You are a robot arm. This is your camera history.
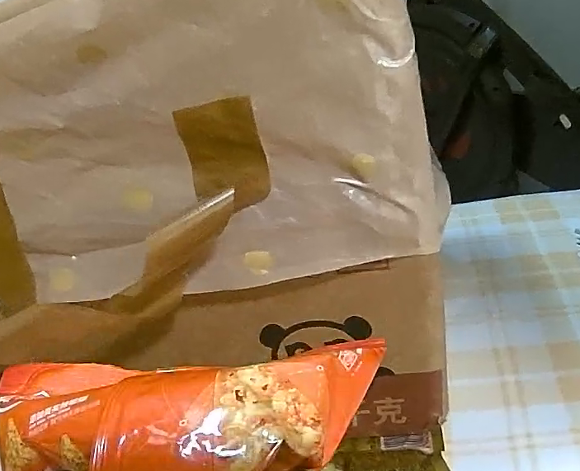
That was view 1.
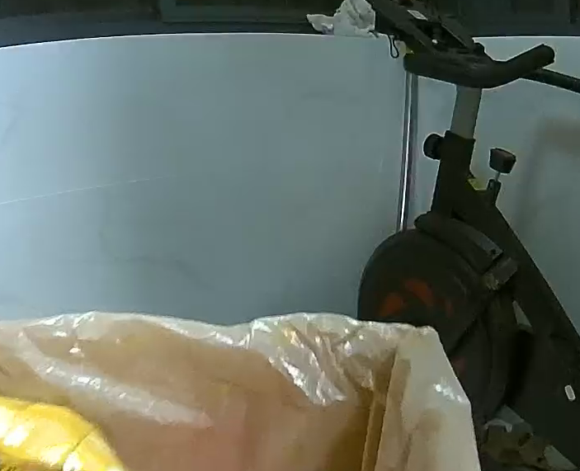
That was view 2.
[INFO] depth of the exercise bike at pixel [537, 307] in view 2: 1.098 m
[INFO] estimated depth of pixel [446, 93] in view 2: 1.579 m
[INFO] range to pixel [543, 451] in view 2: 1.246 m
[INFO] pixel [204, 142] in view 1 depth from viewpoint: 0.216 m
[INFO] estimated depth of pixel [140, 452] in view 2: 0.303 m
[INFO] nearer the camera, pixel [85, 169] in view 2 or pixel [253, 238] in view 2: Pixel [85, 169] in view 2
